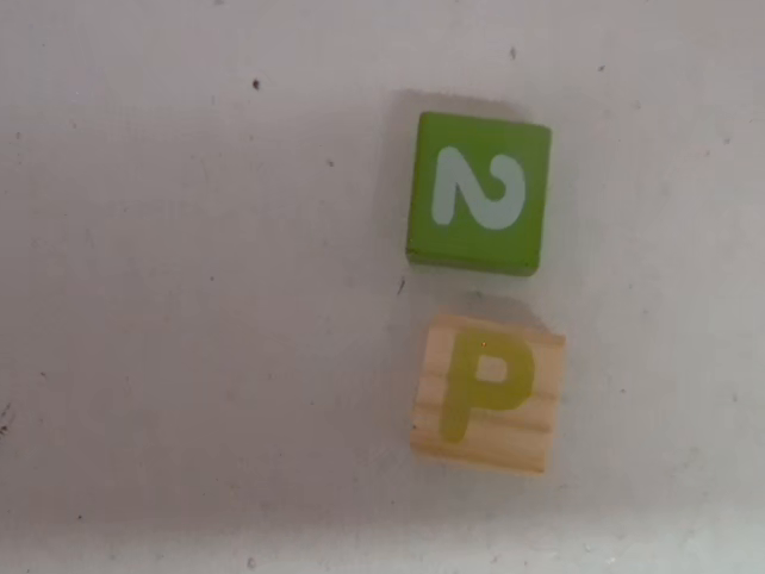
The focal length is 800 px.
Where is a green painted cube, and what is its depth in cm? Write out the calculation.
Pixel: (484, 162)
Opposite edges: (471, 268), (486, 119)
Size in the image = sqrt((486 - 471)^2 + (268 - 119)^2) = 150 px
Real size ≈ 3.1 cm
Depth = focal length * real size / size in the image = 800 * 3.1 / 150 = 16.5 cm
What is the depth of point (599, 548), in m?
0.183
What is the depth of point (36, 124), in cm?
18.7
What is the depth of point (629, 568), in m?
0.183
